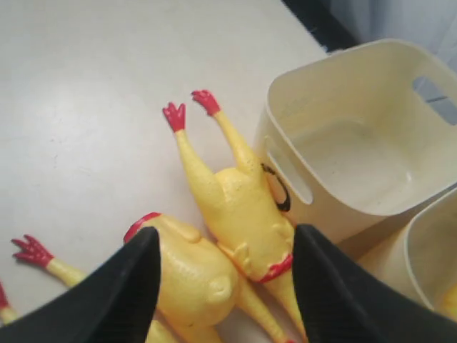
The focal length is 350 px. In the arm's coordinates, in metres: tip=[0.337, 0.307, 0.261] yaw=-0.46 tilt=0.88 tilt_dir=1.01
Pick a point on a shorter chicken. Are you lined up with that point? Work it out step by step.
Shorter chicken: pixel (189, 271)
Spot straight below the gripper: (188, 316)
Offset right in the image ~ -0.003 m
Offset up in the image ~ 0.034 m
Image right, in the arm's axes = (cos(yaw), sin(yaw)) = (cos(-0.46), sin(-0.46)) = (0.896, -0.444)
Image up, in the arm's axes = (-sin(yaw), cos(yaw)) = (0.444, 0.896)
Move = offset right * image right + offset up * image up = -0.003 * (0.896, -0.444) + 0.034 * (0.444, 0.896) = (0.012, 0.032) m
Goal = tip + move = (0.337, 0.307) + (0.012, 0.032) = (0.349, 0.339) m
Length of the move = sqrt(0.012**2 + 0.032**2) = 0.034 m
Lined up (within 0.02 m)? 0.034 >= 0.02, so no
